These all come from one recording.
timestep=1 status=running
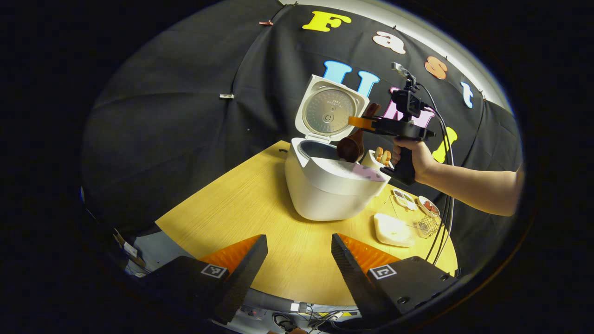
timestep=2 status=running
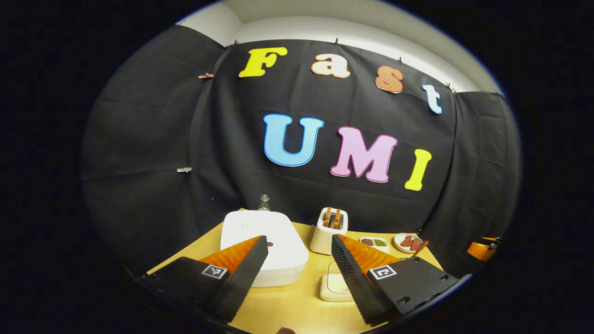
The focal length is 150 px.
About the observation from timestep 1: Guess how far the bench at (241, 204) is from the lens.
0.35 meters
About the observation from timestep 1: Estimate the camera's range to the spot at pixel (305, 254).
0.28 meters
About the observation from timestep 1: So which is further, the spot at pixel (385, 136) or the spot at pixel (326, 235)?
the spot at pixel (385, 136)
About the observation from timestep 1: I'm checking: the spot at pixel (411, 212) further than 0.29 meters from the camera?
yes
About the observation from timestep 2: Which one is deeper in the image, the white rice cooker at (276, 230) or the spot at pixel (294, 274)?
the white rice cooker at (276, 230)
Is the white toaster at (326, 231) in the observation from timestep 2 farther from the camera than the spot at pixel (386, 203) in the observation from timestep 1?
no
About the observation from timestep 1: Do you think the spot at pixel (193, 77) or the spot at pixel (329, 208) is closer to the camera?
the spot at pixel (329, 208)
